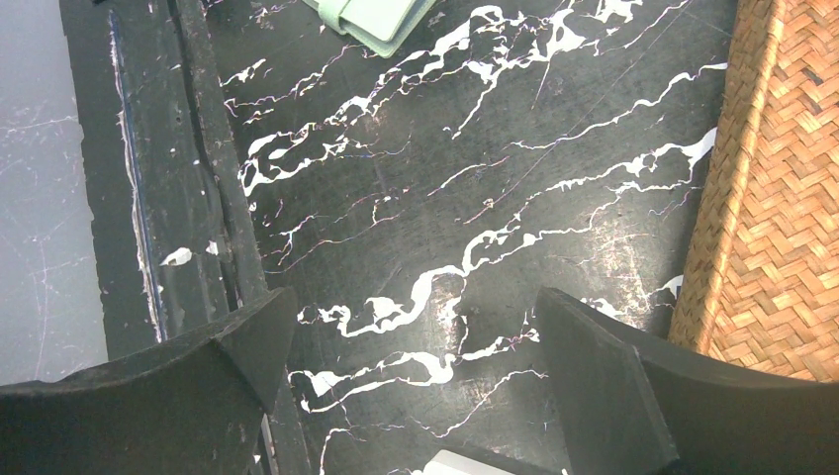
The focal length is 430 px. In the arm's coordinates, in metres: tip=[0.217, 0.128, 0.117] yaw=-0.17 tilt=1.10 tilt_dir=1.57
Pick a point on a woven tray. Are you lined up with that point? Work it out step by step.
Woven tray: at (756, 317)
Spot straight below the gripper: (471, 308)
Gap right in the image ≈ 0.138 m
Gap up in the image ≈ -0.008 m
Image right, in the arm's axes = (cos(yaw), sin(yaw)) = (cos(-0.17), sin(-0.17)) = (0.986, -0.169)
Image up, in the arm's axes = (-sin(yaw), cos(yaw)) = (0.169, 0.986)
Move = gap right * image right + gap up * image up = 0.138 * (0.986, -0.169) + (-0.008) * (0.169, 0.986) = (0.135, -0.031) m
Target = tip + move = (0.217, 0.128) + (0.135, -0.031) = (0.352, 0.097) m
Distance to move = sqrt(0.135^2 + (-0.031)^2) = 0.139 m
Lined up (within 0.02 m)? 0.139 >= 0.02, so no
